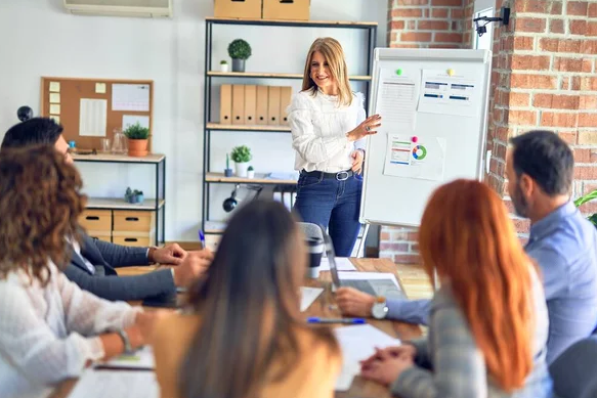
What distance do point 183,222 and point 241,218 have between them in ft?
15.9

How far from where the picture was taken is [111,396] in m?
1.59

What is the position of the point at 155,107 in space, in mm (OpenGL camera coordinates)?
(-1063, 676, -5960)

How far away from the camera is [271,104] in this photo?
5.74m

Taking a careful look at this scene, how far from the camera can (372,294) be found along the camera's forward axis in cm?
237

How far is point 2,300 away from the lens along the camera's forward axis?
64.4 inches

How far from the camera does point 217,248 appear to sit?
53.6 inches

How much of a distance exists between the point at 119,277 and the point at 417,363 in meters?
0.88

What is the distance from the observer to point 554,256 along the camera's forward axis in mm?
2034

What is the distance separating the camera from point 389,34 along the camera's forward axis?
569 cm

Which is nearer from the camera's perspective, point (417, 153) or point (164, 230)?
point (417, 153)

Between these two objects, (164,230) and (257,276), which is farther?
(164,230)

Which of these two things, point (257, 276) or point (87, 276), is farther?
point (87, 276)

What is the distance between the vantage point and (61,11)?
19.1 ft

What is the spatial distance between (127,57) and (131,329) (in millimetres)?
4360

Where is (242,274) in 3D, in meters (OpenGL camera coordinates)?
(-0.09, -0.12, -1.31)

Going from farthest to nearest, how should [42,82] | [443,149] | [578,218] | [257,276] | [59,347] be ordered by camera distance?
[42,82] → [443,149] → [578,218] → [59,347] → [257,276]

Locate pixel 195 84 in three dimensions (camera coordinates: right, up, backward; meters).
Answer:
(-0.76, 0.85, -5.94)

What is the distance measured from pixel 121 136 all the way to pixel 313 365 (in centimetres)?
477

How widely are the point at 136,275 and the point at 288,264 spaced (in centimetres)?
104

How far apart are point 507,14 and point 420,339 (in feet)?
8.09

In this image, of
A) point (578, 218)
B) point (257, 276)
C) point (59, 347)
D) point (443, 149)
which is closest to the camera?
point (257, 276)

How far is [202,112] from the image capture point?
596 cm
